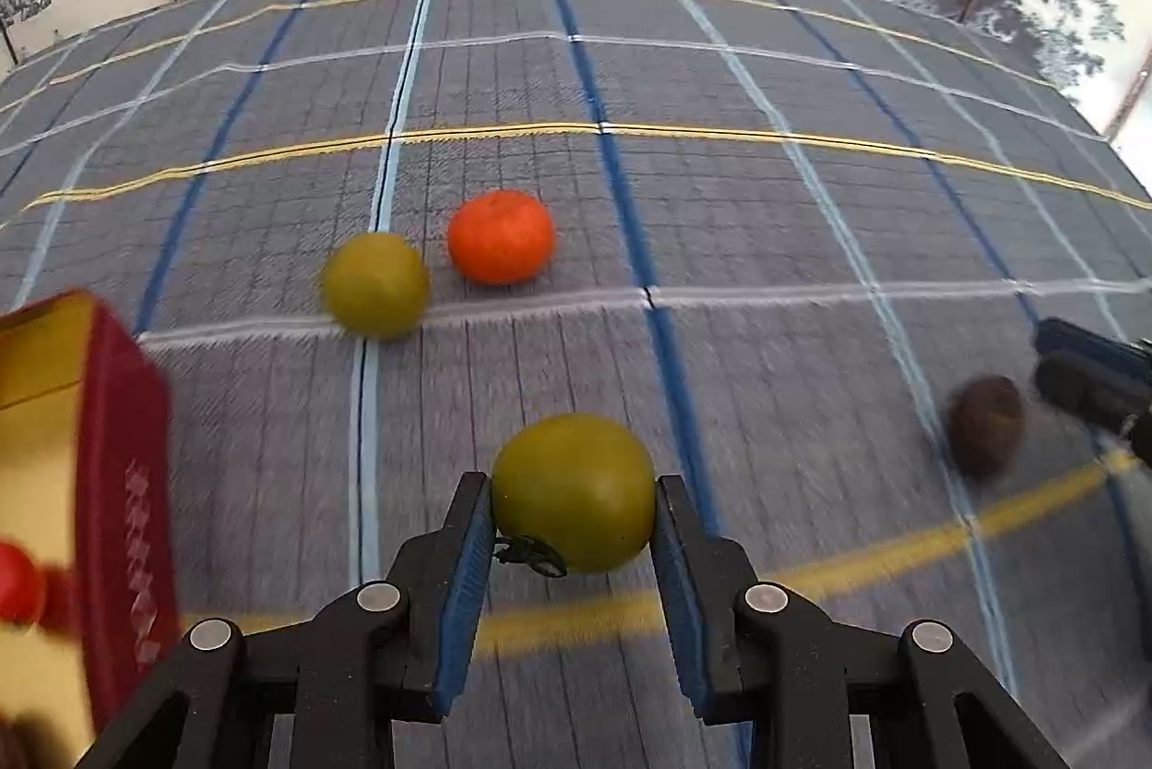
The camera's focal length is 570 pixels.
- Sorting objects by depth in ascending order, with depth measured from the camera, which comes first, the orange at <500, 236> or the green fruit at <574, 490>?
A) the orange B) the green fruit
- B) the green fruit
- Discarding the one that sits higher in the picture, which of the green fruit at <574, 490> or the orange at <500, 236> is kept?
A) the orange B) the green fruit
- B) the green fruit
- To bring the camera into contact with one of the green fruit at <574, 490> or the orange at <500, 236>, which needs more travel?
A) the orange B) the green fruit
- A) the orange
